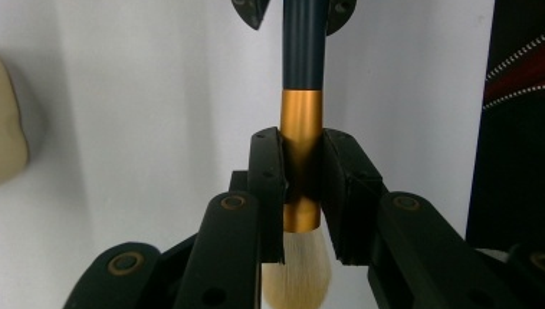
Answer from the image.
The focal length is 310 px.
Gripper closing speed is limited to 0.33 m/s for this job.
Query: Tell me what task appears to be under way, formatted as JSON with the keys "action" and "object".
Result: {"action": "gripping", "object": "makeup brush"}
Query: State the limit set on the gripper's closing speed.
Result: 0.33 m/s
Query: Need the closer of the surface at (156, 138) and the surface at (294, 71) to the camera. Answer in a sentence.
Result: Of the surface at (156, 138) and the surface at (294, 71), the one in front from the camera's view is the surface at (294, 71).
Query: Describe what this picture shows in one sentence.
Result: A black gripper holds a brush with a dark handle, a gold-coloured ferrule and pale bristles above a plain white surface.
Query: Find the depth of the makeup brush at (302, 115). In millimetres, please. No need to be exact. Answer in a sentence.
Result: As far as I can tell, the makeup brush at (302, 115) is 83 millimeters from the camera.
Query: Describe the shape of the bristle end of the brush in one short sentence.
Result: It is a full, rounded tuft that widens out from the metal collar.
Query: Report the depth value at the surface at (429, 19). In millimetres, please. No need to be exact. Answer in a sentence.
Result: The image puts the surface at (429, 19) at a depth of 175 millimeters.
